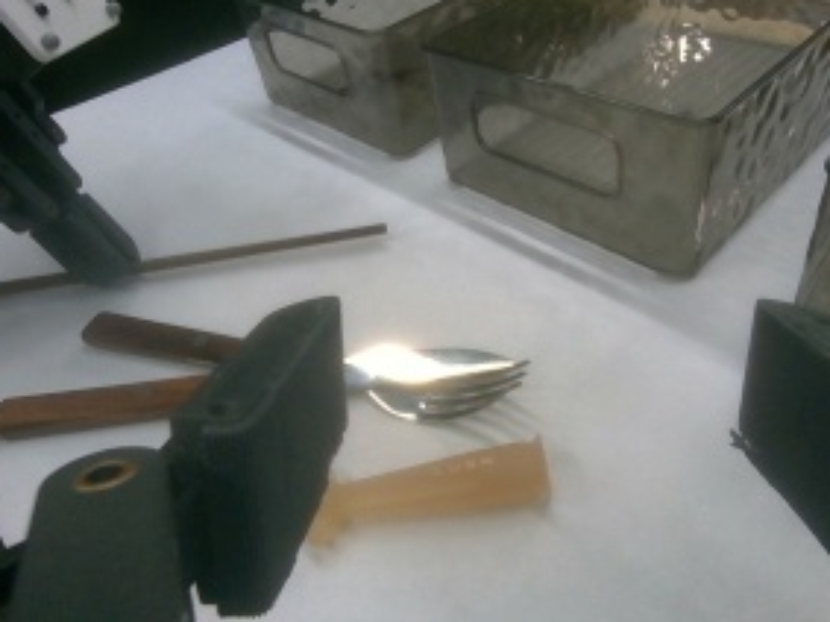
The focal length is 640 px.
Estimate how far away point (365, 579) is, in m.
0.20
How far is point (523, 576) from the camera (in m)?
0.19
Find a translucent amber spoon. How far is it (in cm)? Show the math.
Pixel: (438, 488)
Endpoints: (421, 463), (431, 518)
Apparent span = √((431 − 421)² + (518 − 463)²) = 56 px
Actual span ≈ 1.8 cm
Distance from the camera = focal length × actual span / apparent span = 640 × 1.8 / 56 = 20.6 cm
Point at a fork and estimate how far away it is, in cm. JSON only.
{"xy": [429, 371], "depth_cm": 25.4}
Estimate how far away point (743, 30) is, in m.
0.45
